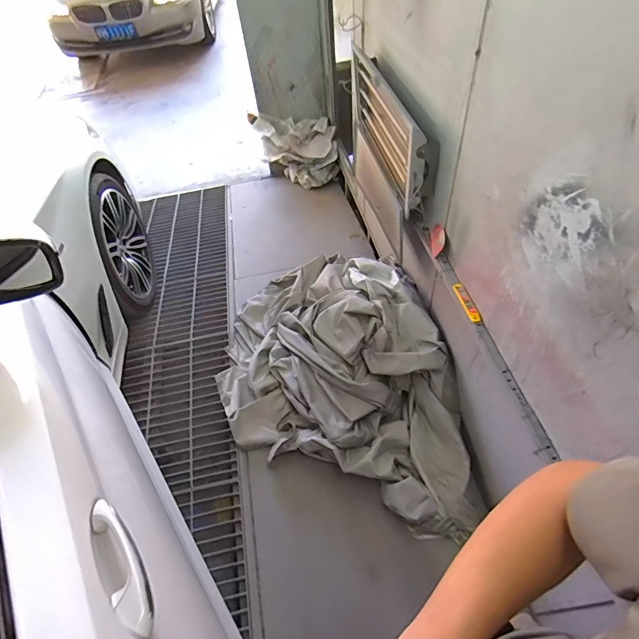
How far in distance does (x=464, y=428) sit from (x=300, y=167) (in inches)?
81.03

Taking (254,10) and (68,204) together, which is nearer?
(68,204)

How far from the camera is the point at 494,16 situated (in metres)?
0.78

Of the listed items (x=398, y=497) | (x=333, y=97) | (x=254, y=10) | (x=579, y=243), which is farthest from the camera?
(x=333, y=97)

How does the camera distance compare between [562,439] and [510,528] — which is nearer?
[510,528]

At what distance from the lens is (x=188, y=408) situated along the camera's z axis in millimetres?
1760

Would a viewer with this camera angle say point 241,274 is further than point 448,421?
Yes

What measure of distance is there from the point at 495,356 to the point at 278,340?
0.86 m

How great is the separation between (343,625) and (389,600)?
0.16 metres

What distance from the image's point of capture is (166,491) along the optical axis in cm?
112.5

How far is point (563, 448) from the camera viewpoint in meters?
0.88

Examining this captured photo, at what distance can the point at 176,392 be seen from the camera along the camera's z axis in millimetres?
1808

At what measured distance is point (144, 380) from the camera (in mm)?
1779

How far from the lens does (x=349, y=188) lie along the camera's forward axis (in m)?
2.60

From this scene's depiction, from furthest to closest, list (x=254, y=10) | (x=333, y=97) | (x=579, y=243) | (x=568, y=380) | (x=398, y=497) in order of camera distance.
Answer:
(x=333, y=97) → (x=254, y=10) → (x=398, y=497) → (x=568, y=380) → (x=579, y=243)

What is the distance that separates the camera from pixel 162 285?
2200mm

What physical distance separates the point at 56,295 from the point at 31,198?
61.4cm

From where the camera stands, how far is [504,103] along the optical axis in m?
0.82

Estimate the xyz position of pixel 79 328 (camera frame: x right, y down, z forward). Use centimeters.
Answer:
(-79.0, 2.9, 135.0)

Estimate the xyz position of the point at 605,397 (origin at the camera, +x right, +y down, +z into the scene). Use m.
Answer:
(0.500, 0.137, 0.716)

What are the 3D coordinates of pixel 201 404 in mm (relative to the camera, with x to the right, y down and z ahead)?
(-497, 356, 1722)

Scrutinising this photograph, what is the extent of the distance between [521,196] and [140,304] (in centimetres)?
163.5

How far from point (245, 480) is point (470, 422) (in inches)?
32.18
